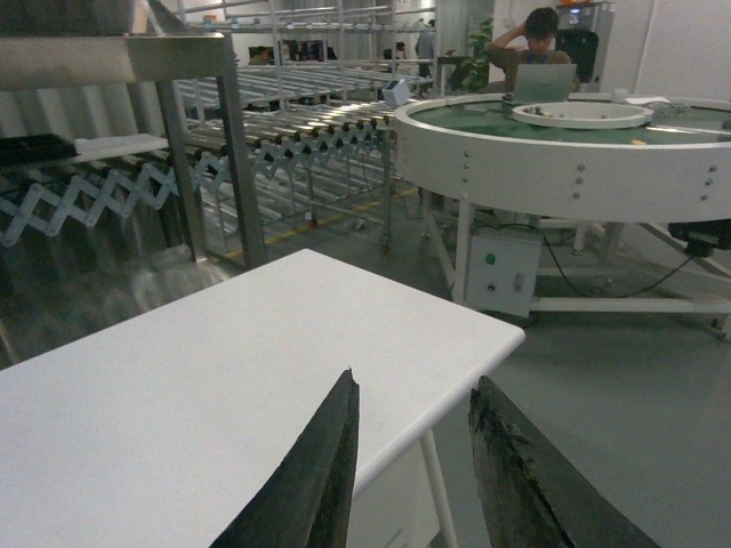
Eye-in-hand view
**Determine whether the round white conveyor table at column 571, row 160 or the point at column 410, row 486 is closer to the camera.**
Of the round white conveyor table at column 571, row 160 and the point at column 410, row 486, the camera is closer to the point at column 410, row 486.

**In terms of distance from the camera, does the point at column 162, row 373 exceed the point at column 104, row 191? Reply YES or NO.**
NO

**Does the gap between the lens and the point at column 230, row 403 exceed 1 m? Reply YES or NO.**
NO

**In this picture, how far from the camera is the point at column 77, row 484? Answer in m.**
The point at column 77, row 484 is at a depth of 0.443 m.

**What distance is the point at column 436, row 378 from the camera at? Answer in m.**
By my estimate, the point at column 436, row 378 is 0.563 m from the camera.

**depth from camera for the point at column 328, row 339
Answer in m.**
In this image, the depth of the point at column 328, row 339 is roughly 0.654 m.

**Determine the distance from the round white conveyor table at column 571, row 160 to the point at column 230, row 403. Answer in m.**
Between the round white conveyor table at column 571, row 160 and the point at column 230, row 403, the distance is 1.300 m.

